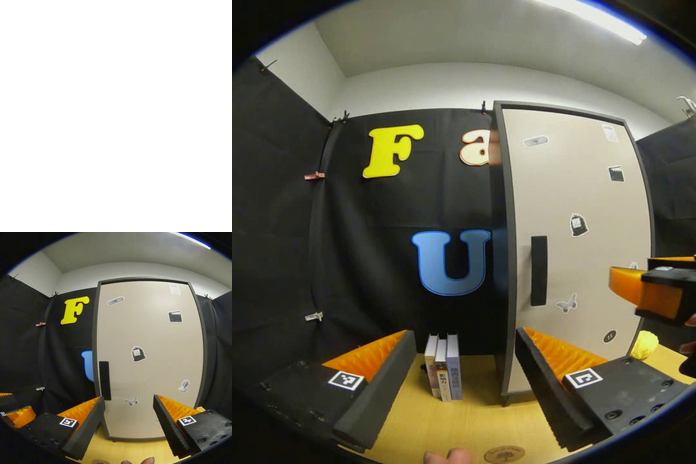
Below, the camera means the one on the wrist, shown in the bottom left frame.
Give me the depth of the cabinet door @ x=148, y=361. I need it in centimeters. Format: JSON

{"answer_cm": 24.9}

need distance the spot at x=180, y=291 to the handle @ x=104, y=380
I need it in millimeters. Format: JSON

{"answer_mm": 387}

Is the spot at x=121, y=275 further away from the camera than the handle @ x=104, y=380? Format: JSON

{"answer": true}

